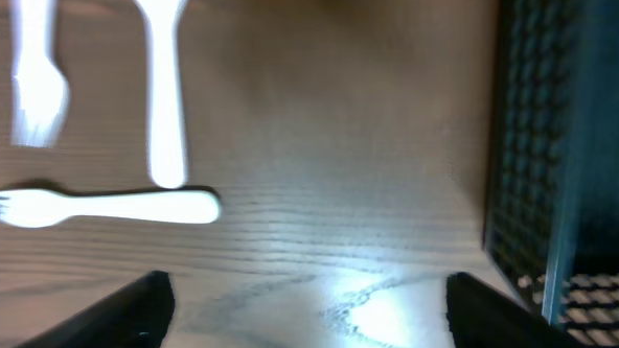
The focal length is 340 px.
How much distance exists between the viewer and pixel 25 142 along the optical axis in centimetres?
22.4

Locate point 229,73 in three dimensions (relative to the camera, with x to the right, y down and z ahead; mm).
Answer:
(-51, -64, 214)

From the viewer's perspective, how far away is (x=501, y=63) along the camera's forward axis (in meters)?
0.201

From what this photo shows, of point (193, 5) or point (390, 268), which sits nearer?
point (193, 5)

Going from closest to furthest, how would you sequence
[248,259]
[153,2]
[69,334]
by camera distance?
[69,334] < [153,2] < [248,259]

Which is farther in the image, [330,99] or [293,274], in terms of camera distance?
[293,274]

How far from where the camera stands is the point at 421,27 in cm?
20.8

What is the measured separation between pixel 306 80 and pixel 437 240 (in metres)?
0.140

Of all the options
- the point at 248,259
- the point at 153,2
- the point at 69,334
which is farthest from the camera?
the point at 248,259

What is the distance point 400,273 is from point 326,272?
0.052 m

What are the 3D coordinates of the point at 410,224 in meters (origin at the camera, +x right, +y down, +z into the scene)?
(0.069, 0.034, 0.234)

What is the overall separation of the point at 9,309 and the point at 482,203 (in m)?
0.353

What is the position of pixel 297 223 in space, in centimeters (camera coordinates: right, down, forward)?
(-0.8, 3.4, 23.4)

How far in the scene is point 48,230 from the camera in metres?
0.237

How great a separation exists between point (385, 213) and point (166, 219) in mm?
151

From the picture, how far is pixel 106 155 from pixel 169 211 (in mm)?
57

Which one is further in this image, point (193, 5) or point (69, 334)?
point (193, 5)

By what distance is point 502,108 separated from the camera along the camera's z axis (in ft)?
0.663

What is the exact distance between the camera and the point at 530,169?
0.170 metres

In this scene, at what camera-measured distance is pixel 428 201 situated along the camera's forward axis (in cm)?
23.0

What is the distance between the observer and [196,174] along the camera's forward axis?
0.747 feet

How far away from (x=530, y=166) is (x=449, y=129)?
0.060 meters

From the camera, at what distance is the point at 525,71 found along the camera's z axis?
174 mm
